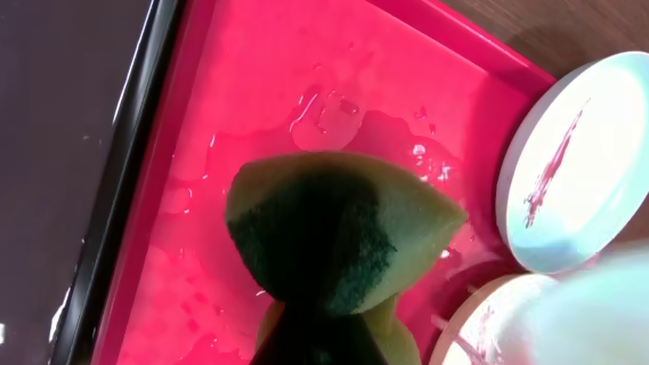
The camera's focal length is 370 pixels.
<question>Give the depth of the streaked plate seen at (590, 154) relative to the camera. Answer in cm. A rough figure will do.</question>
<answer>Looks like 31 centimeters.</answer>
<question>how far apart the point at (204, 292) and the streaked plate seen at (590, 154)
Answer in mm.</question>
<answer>323 millimeters</answer>
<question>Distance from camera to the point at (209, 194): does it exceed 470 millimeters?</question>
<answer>no</answer>
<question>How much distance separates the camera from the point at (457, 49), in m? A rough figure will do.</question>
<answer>Roughly 0.24 meters from the viewpoint.</answer>
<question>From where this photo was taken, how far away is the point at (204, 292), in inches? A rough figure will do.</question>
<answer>The point at (204, 292) sits about 8 inches away.</answer>
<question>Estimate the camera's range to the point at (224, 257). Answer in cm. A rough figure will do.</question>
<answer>Roughly 21 centimeters from the viewpoint.</answer>
